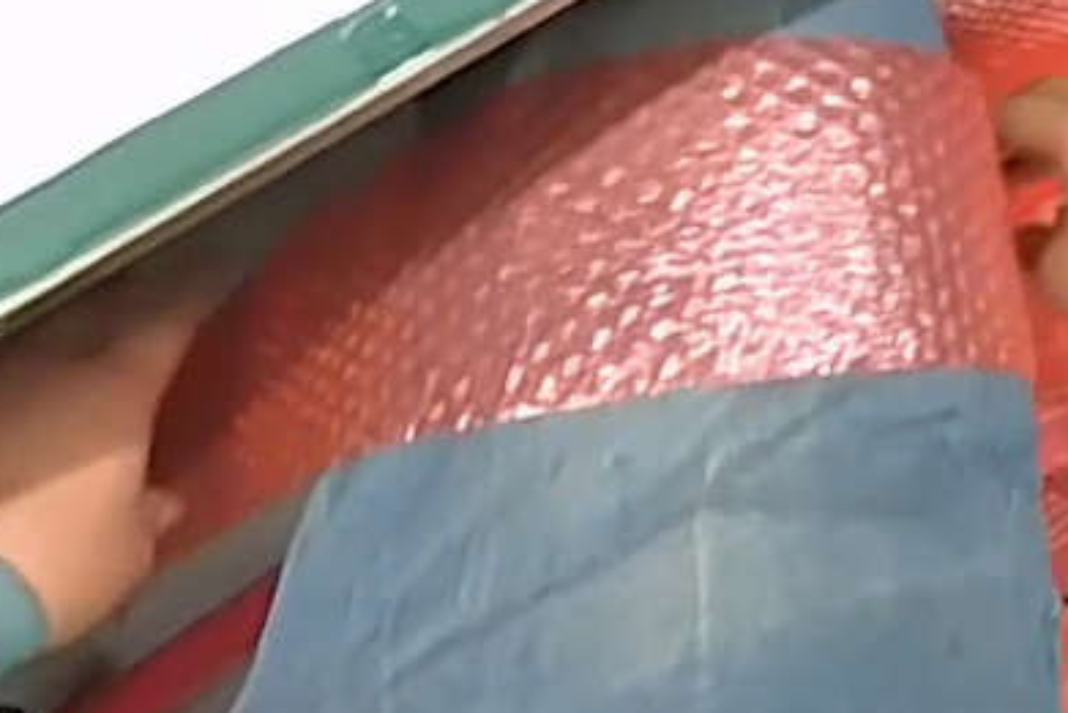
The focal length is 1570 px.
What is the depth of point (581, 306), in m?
0.442
